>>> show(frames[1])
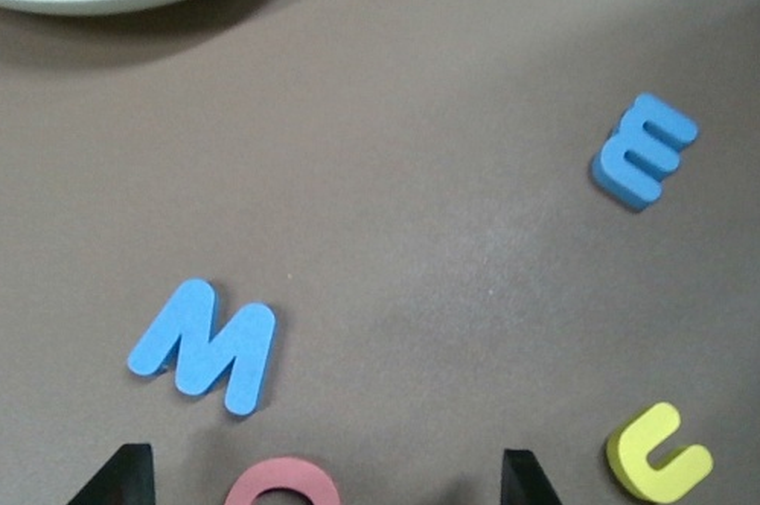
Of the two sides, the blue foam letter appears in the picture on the left.
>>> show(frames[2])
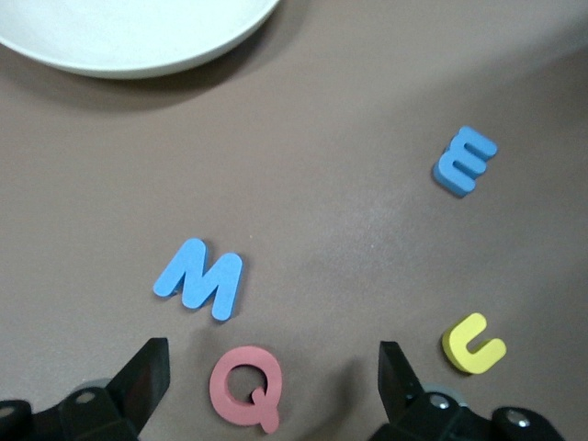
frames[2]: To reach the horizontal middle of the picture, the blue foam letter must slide right.
